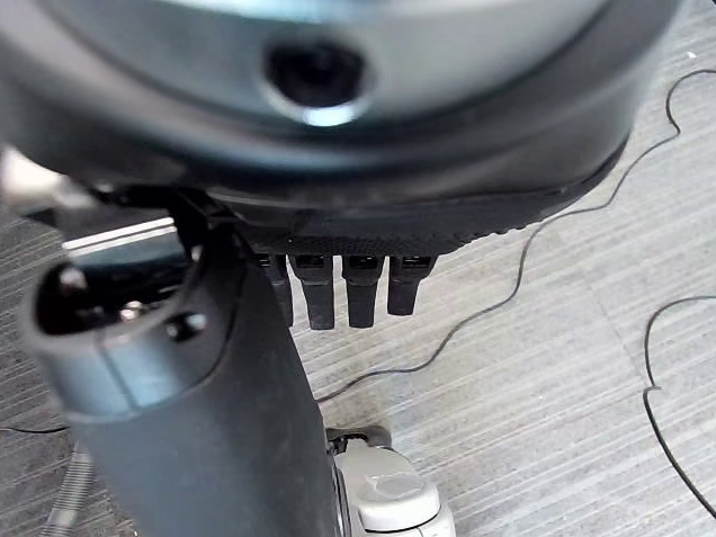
Input: Looking at this photo, what's the depth of point (677, 499), in centimetres?
Output: 52.1
Input: Please give distance of point (166, 293) from point (662, 184). Report lengths in centimetres.
Output: 90.2
Input: Point (619, 391) and point (224, 265): which is further from the camera?
Output: point (619, 391)
Input: What's the length of the vector from point (75, 457) to point (619, 391), in centimetres?
Output: 99.9
